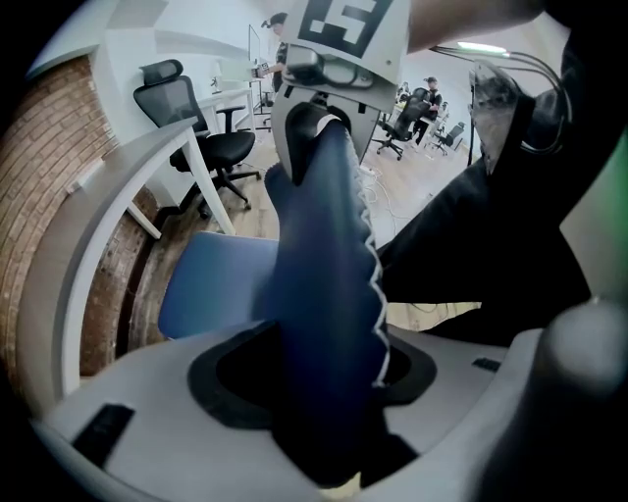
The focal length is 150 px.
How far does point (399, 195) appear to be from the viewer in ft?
4.78

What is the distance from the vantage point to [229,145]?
78.8 cm

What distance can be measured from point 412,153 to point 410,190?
5.291ft

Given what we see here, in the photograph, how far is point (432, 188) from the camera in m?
1.71

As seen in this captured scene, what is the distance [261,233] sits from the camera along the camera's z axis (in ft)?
3.31

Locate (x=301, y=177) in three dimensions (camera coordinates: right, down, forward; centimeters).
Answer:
(-1.6, -8.6, 16.8)

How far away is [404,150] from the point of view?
2310 mm

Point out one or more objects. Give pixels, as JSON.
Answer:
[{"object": "backrest", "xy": [218, 286]}]

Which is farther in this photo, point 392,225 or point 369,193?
point 369,193

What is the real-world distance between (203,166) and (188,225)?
707 millimetres

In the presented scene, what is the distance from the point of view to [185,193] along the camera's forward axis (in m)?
1.01

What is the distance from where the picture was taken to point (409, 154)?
88.71 inches

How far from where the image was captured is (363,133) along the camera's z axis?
0.11 metres

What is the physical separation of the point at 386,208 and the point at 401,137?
1422 millimetres

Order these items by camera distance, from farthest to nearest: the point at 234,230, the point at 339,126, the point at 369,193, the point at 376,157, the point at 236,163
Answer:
the point at 376,157, the point at 369,193, the point at 234,230, the point at 236,163, the point at 339,126

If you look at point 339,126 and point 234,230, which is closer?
point 339,126

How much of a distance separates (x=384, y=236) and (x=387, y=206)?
0.39m

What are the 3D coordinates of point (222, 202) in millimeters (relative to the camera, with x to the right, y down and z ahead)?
(-789, -401, 1113)
